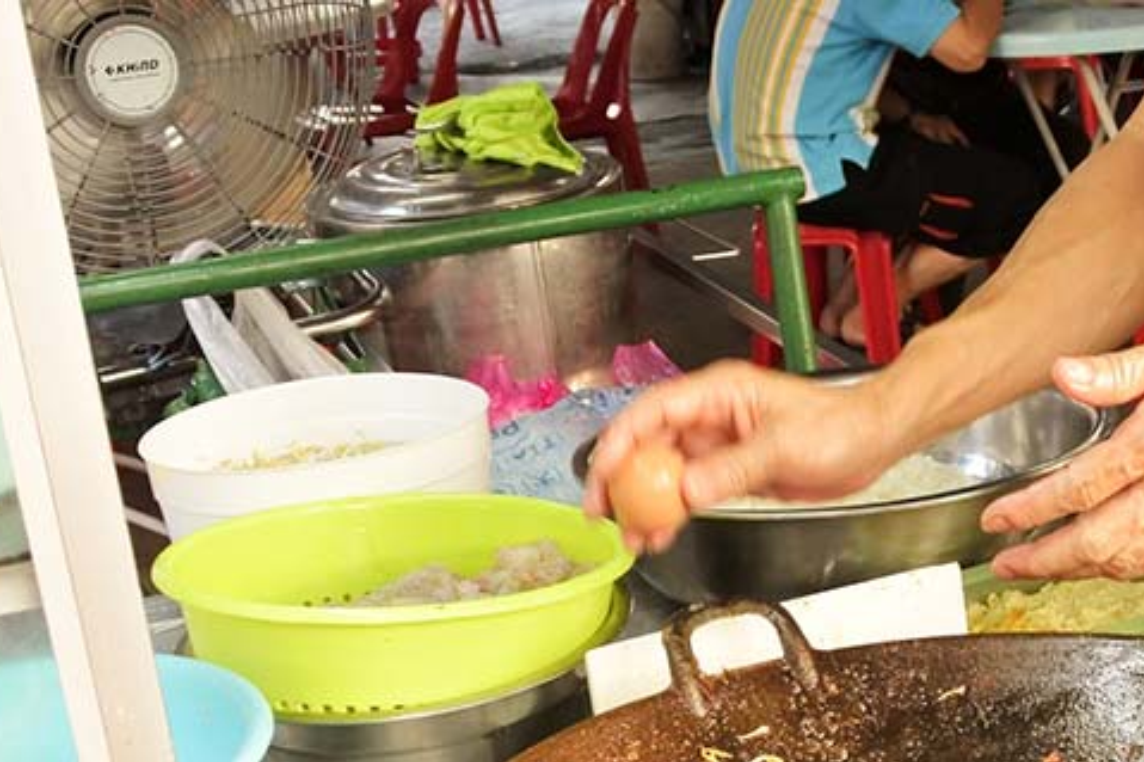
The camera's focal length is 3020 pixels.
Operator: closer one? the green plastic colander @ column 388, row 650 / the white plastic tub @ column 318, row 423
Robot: the green plastic colander
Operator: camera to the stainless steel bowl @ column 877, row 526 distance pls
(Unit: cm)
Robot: 190.7cm
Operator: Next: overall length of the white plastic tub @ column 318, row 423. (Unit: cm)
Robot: 23.7cm
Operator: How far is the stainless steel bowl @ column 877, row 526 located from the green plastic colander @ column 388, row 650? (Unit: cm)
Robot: 33.7cm
